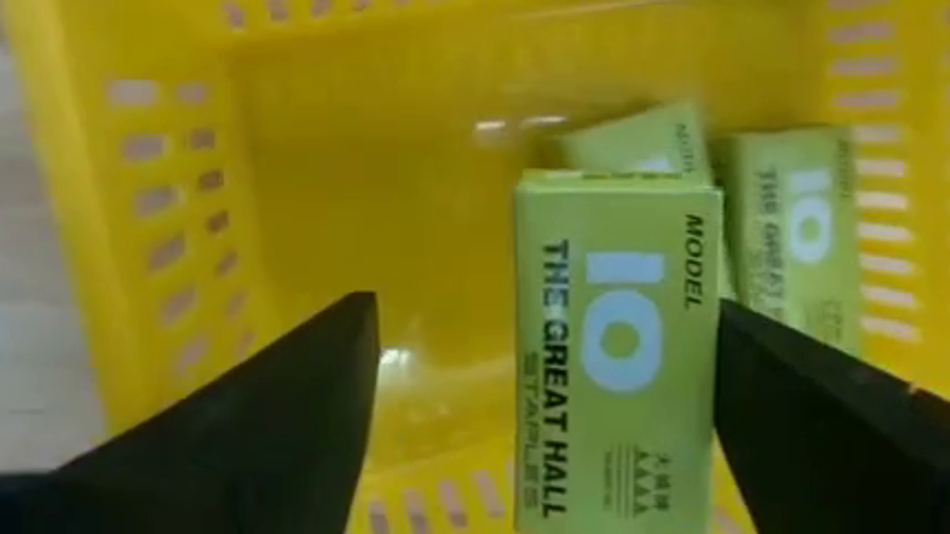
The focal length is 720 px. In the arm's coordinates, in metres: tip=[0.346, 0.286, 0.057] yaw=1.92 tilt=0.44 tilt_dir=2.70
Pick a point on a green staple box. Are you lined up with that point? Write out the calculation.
Green staple box: pixel (614, 348)
Where the gripper would land: (542, 326)
Error right in the picture: about 0.004 m
Error up in the picture: about 0.001 m
Picture right, in the arm's axes = (cos(yaw), sin(yaw)) = (cos(1.92), sin(1.92)) = (-0.342, 0.940)
Picture up, in the arm's axes = (-sin(yaw), cos(yaw)) = (-0.940, -0.342)
Move = error right * picture right + error up * picture up = 0.004 * (-0.342, 0.940) + 0.001 * (-0.940, -0.342) = (-0.002, 0.003) m
Goal = tip + move = (0.346, 0.286) + (-0.002, 0.003) = (0.344, 0.289) m
Length of the move = sqrt((-0.002)^2 + 0.003^2) = 0.004 m
Lined up (within 0.02 m)? 0.004 < 0.02, so yes
